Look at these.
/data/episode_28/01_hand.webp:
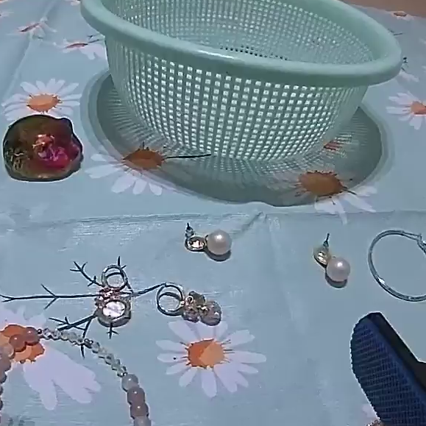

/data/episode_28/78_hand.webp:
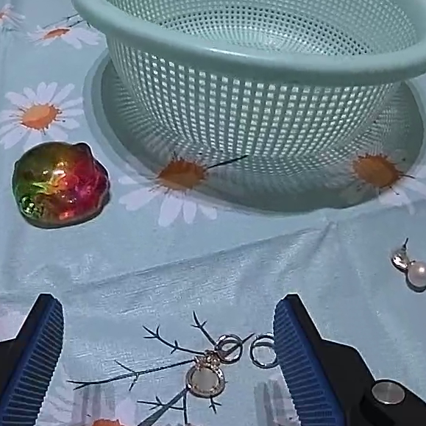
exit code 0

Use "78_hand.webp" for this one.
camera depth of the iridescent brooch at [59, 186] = 20 cm.
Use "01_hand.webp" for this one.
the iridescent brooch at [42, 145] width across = 5 cm.
